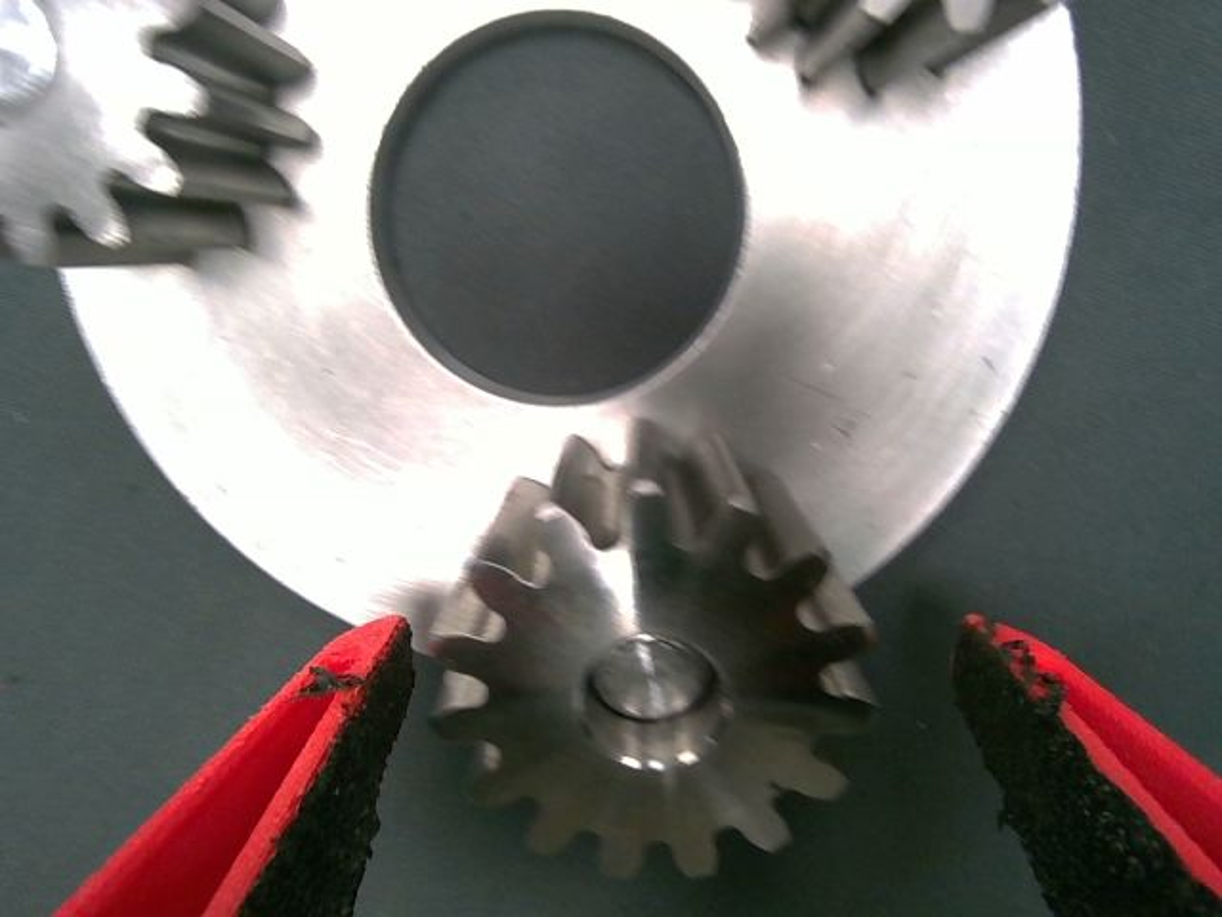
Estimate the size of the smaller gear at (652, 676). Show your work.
True span ≈ 5.6 cm
Edge pixels: (522, 482), (767, 849)
Span in pixels = √((767 − 522)² + (849 − 482)²) = 441 px
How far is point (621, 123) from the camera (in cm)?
10.1
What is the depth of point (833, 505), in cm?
10.9
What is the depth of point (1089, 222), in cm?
10.4
